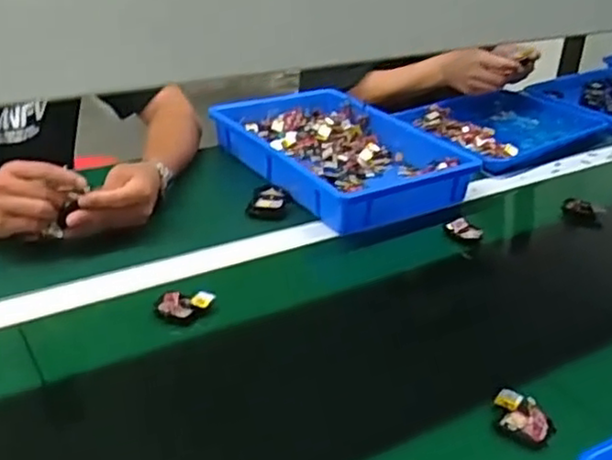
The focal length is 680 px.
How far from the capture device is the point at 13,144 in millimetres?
1019

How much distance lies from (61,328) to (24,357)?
4.8 centimetres

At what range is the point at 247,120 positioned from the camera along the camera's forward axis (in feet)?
3.57

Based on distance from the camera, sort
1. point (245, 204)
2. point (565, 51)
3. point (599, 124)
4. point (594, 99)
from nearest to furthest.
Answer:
point (245, 204), point (599, 124), point (594, 99), point (565, 51)

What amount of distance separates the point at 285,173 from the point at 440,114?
38.5 cm

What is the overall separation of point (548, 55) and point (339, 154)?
1.51 m

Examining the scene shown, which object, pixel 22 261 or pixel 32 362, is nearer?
pixel 32 362

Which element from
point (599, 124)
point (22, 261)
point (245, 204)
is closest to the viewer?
point (22, 261)

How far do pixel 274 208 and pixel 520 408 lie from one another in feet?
1.35

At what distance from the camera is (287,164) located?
0.93 meters

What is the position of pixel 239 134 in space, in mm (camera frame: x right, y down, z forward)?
(-102, -145, 1035)

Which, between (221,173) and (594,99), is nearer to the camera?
(221,173)

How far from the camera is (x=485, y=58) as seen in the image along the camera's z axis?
118.5 cm

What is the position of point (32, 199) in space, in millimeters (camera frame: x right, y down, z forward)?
(-297, -33, 738)

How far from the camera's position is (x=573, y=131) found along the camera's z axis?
1179mm

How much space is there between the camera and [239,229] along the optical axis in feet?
2.83

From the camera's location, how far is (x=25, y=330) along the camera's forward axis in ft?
2.16

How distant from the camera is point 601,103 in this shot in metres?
1.36

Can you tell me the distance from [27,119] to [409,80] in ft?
2.14

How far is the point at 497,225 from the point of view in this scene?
2.86 meters

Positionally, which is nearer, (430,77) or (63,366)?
(63,366)

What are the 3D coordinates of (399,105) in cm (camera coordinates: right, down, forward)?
(17.5, -23.4, 127.7)

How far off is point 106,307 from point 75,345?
0.188 ft
